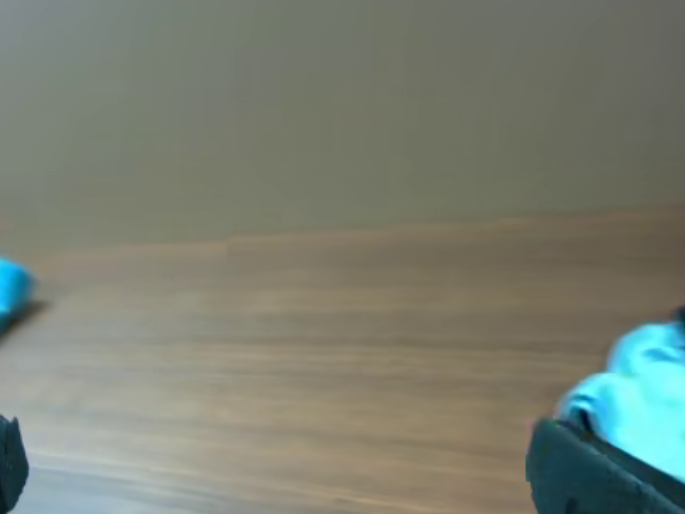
* **camera range to pixel [355, 470]:** 0.336 meters
* **pixel [378, 370] vs pixel [77, 72] farther:** Pixel [77, 72]
* **nearer of pixel [306, 34] and pixel [156, 209]:** Pixel [306, 34]
* **nearest pick (pixel [682, 206], pixel [272, 173]):** Pixel [682, 206]
